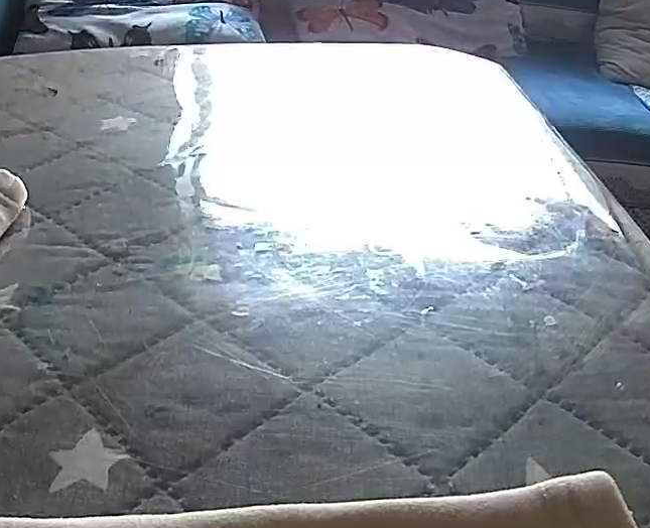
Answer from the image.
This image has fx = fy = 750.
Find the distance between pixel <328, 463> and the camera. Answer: 20.1 cm
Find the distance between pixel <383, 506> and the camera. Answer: 17.2 cm
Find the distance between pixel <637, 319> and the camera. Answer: 27.3 cm
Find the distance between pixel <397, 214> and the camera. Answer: 33.2 cm
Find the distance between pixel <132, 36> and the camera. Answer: 161.4 cm
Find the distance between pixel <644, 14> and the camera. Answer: 187.0 cm
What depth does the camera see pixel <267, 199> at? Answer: 33.8 cm
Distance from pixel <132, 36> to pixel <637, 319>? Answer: 154.8 cm
